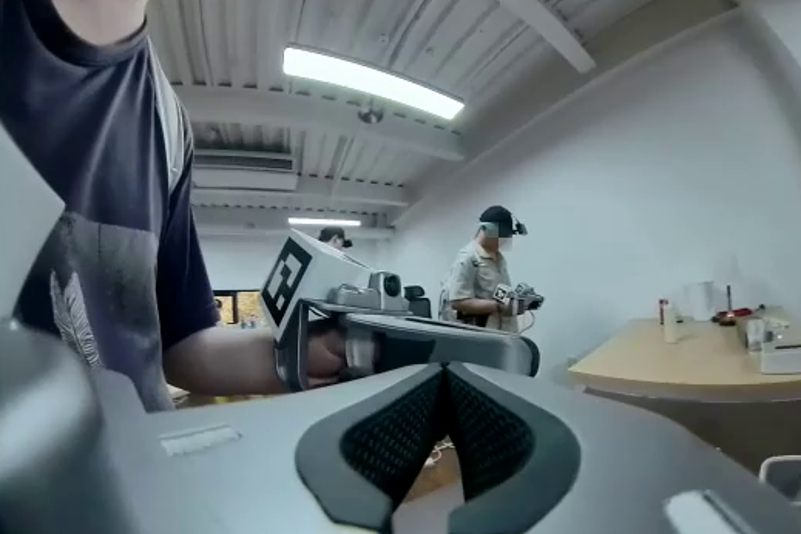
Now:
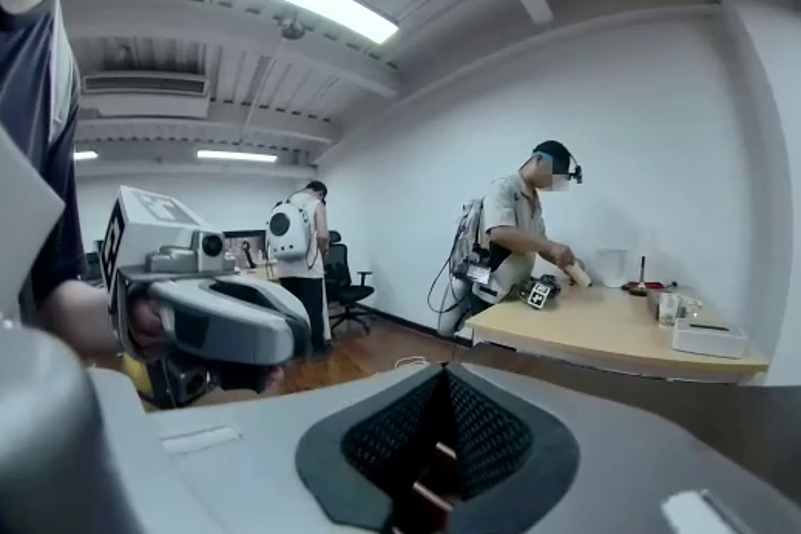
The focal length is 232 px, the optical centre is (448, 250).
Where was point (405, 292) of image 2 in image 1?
hidden
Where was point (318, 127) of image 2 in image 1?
[394, 192]
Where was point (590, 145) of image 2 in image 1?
[657, 181]
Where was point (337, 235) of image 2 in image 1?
[420, 290]
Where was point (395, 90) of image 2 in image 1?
[462, 154]
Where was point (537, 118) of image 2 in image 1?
[599, 160]
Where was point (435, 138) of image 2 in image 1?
[506, 193]
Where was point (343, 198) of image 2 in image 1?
[422, 255]
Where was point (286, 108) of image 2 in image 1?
[365, 179]
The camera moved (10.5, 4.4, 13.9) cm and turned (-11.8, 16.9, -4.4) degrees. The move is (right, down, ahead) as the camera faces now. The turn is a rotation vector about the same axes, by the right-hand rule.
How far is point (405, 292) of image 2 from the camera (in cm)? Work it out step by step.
Match in image 1: hidden, so can't triangulate
Depth ~ 272.7 cm
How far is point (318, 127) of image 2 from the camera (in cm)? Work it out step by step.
Match in image 1: (394, 192)
Lens distortion: too large to triangulate
Depth ~ 319.5 cm
